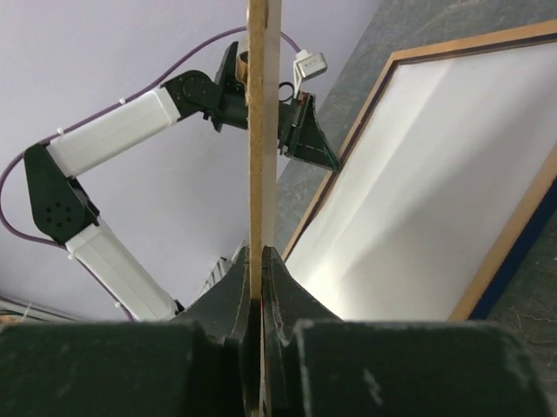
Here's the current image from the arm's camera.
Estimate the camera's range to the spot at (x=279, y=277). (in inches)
4.2

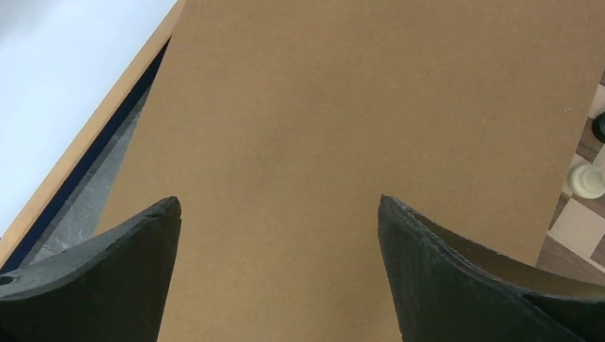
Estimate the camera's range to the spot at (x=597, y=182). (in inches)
11.3

